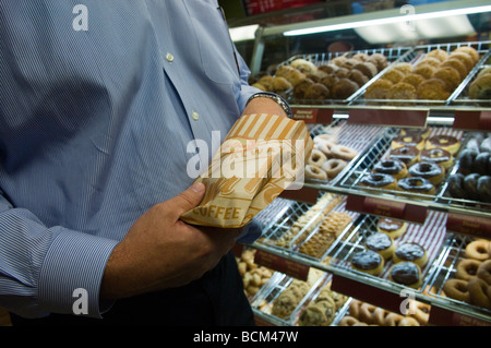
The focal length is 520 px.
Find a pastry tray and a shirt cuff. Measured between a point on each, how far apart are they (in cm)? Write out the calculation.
Pastry tray: pixel (330, 56), depth ≈ 142.0 cm
Shirt cuff: pixel (74, 274), depth ≈ 67.1 cm
Gap in the image plane ≈ 63.9 cm
Depth gap = 142.0 − 67.1 = 74.9 cm
Straight-line distance = √(gap in the image plane² + depth gap²) = √(63.9² + 74.9²) = 98.5 cm
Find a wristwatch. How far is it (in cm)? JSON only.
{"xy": [275, 99], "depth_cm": 90.3}
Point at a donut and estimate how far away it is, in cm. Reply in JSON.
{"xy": [428, 171], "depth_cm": 115.9}
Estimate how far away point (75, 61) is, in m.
0.682
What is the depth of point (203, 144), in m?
0.802
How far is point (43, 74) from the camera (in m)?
0.676
